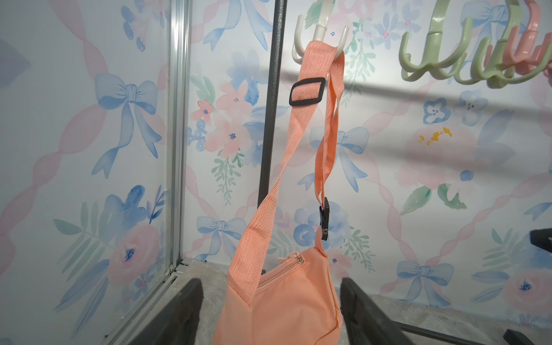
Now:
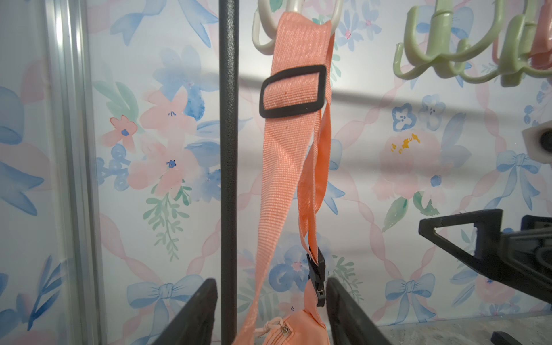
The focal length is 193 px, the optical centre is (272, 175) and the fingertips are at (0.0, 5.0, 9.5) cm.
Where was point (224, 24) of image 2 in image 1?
[274, 37]
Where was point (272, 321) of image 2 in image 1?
[291, 253]
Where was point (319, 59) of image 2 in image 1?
[323, 73]
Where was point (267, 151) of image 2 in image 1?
[291, 126]
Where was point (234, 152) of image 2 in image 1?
[272, 129]
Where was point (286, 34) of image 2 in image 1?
[309, 56]
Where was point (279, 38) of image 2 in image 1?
[304, 58]
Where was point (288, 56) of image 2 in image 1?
[307, 70]
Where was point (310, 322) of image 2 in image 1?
[317, 254]
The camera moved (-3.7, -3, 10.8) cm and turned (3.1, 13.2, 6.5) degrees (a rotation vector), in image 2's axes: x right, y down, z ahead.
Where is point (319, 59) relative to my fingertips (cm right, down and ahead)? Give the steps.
In image 1: (323, 73)
Lens distortion: small
Corrected for the turn = (323, 73) rotated by (-3.1, -13.2, -6.5) degrees = (266, 86)
Disparity in x = 266 - 319 = -53 px
Pixels from centre = 266 - 272 = -6 px
Depth = (focal length × move right - pixels from centre × move ahead) / disparity = (193 × (-3.7) - (-6) × 10.8) / (-53) = (-714.1 - (-64.8)) / (-53) = -649.3 / (-53) = 12.3 cm
Right of the camera ≈ 3.0 cm
Down from the camera ≈ -7.0 cm
From the fingertips = (right, down, depth) - fingertips = (3.0, -7.0, 12.3) - (0.0, 5.0, 9.5) = (3.0, -12.0, 2.8) cm
Between the fingers? no
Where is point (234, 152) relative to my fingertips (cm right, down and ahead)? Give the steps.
In image 1: (272, 129)
Lens distortion: small, but non-square pixels can throw off triangulation
Estimated depth ≈ 15.6 cm
Right of the camera ≈ -3.0 cm
Down from the camera ≈ -1.7 cm
From the fingertips = (right, down, depth) - fingertips = (-3.0, -1.7, 15.6) - (0.0, 5.0, 9.5) = (-3.0, -6.7, 6.1) cm
Between the fingers? no
